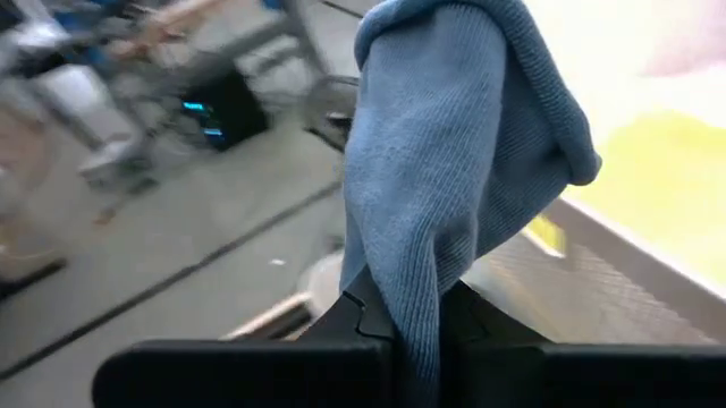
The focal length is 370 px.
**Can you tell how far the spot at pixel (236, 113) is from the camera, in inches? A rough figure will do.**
99

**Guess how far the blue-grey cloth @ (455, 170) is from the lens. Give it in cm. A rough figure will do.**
8

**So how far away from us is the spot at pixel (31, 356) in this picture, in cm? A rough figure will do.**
173

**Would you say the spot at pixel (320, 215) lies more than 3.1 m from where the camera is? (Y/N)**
N.

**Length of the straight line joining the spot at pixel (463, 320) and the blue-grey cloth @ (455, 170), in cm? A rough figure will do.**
3

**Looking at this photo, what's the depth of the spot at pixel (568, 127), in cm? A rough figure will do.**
9

